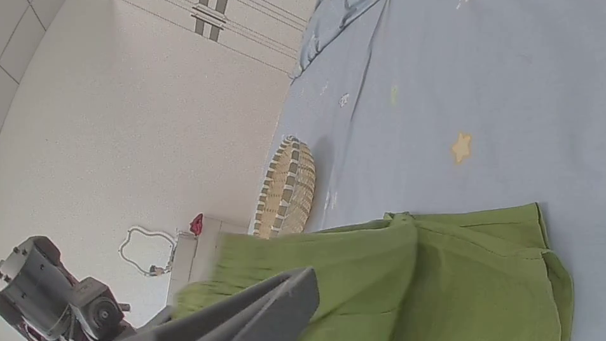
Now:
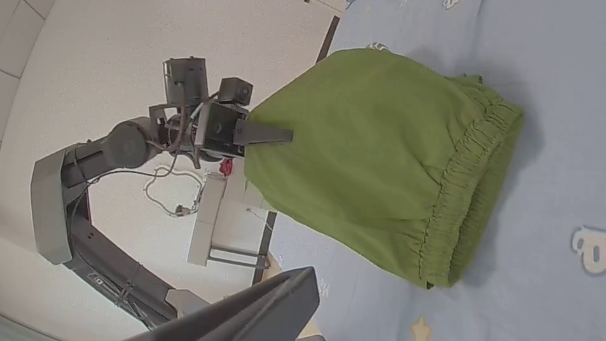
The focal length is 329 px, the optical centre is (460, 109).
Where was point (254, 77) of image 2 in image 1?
[218, 140]
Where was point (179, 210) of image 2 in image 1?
[153, 270]
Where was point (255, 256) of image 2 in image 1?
hidden
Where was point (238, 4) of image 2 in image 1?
[200, 73]
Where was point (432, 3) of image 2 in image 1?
[334, 99]
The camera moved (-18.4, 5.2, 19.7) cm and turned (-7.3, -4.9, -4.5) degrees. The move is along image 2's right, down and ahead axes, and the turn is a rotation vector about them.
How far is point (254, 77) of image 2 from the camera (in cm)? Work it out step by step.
Same point in image 1: (218, 140)
Lens distortion: too large to triangulate
Estimated depth ≈ 229.3 cm
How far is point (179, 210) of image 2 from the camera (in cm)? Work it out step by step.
Same point in image 1: (153, 270)
Lens distortion: too large to triangulate
Estimated depth ≈ 234.4 cm
